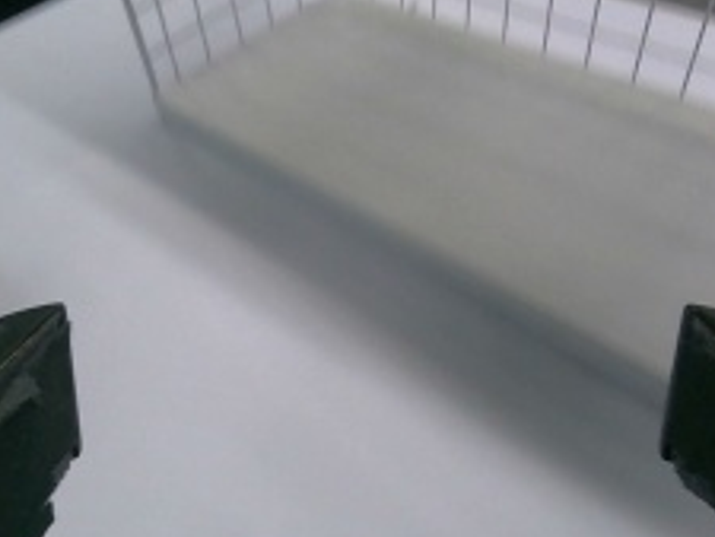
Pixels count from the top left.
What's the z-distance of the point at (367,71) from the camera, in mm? I'd say 384 millimeters.
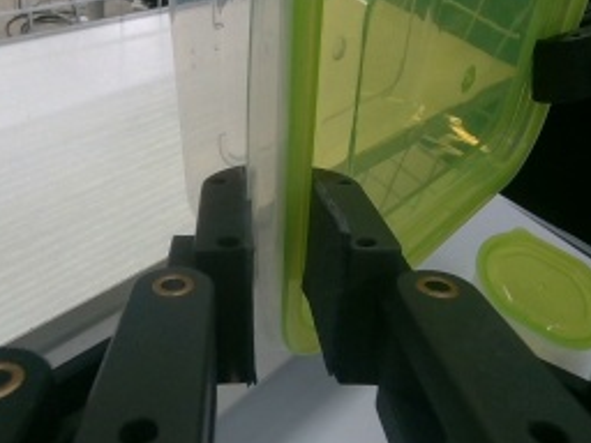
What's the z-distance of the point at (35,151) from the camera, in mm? I'd say 183 millimeters.
